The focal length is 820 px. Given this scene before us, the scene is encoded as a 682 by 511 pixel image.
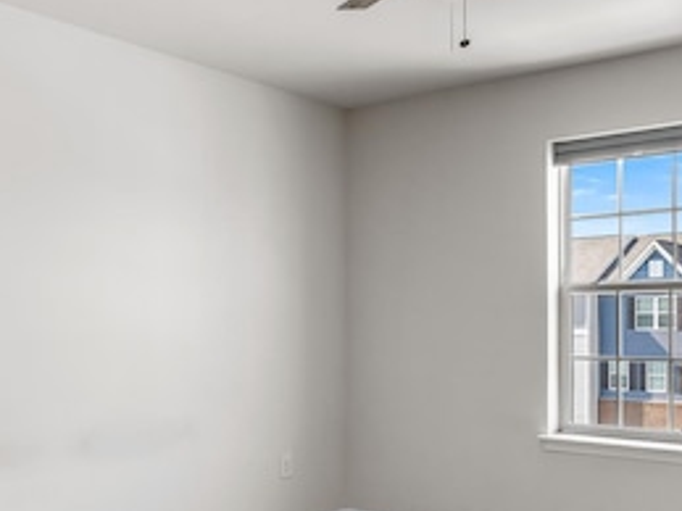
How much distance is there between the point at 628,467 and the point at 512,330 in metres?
0.90

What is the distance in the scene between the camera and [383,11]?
3.36 meters

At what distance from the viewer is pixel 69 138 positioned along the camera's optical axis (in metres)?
3.64

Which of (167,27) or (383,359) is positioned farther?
(383,359)

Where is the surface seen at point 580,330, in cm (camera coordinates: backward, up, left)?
(-405, -39, -124)

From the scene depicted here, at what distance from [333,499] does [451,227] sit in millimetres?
1733

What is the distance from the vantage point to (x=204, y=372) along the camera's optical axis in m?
4.09

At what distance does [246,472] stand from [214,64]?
2061 mm

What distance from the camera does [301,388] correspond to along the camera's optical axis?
4.57 meters

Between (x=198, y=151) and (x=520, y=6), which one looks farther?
(x=198, y=151)

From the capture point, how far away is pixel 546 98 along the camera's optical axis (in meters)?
4.09

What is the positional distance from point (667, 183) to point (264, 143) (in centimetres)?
208

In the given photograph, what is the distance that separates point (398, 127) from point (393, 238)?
2.06 ft

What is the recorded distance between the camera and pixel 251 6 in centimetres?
337

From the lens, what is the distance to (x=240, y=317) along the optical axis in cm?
428

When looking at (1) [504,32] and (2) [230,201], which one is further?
(2) [230,201]

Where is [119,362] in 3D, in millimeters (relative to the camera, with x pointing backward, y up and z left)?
(-3751, -487, 969)

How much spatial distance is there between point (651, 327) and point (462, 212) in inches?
46.1

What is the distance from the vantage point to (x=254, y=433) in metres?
4.30

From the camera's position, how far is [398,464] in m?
4.55

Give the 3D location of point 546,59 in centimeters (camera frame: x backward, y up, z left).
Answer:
(-390, 93, -100)
